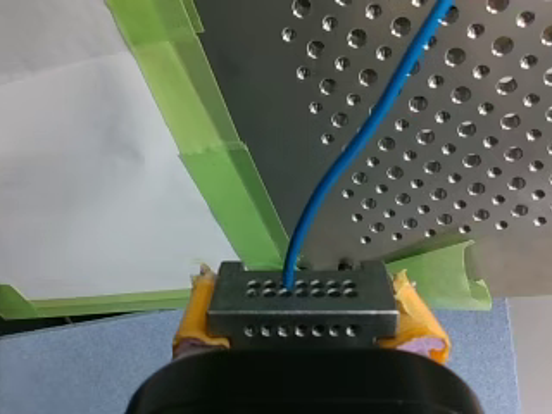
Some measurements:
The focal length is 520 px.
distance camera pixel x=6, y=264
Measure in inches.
18.1in
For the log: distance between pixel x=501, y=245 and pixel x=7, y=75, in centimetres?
31.0cm
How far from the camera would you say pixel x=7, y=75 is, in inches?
12.2in
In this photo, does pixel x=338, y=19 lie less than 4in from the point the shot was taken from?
no
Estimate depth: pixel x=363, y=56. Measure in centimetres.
24.7cm
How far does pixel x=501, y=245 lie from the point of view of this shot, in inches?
12.3in
